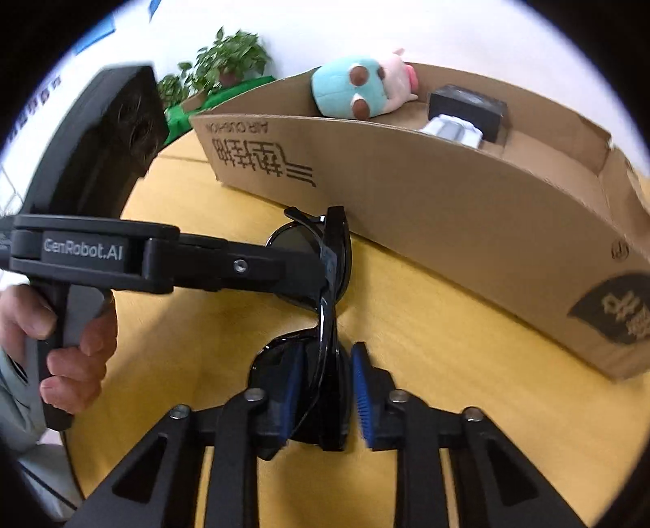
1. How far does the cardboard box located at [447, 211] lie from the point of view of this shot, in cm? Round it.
Roughly 10 cm
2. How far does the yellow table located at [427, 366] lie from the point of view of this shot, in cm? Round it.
Roughly 12 cm
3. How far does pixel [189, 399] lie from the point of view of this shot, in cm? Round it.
Roughly 12 cm
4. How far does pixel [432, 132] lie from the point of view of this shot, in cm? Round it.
Roughly 21 cm
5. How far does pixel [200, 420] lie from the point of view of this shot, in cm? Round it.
Roughly 7 cm
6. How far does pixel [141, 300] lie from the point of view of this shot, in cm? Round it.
Roughly 18 cm
